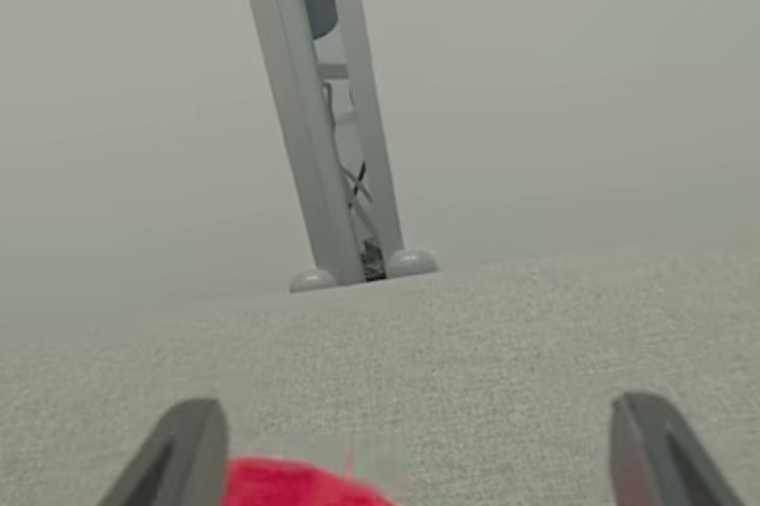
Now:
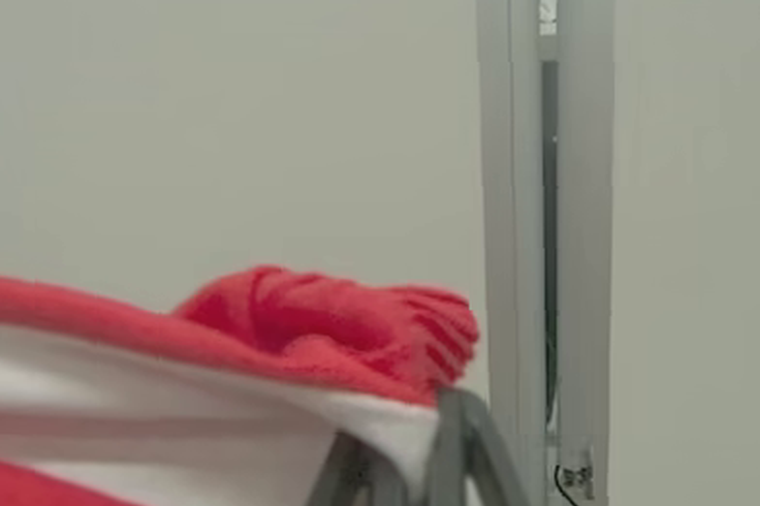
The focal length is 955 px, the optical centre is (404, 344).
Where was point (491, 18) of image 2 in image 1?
out of view
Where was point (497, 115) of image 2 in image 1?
out of view
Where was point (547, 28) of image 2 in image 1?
out of view
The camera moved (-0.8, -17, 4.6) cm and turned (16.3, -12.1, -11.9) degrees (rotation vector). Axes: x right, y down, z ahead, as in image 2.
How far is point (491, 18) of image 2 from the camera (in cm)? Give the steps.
In image 1: out of view, so can't triangulate
Depth ≈ 56.0 cm
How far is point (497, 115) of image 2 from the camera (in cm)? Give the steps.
In image 1: out of view, so can't triangulate
Depth ≈ 57.2 cm
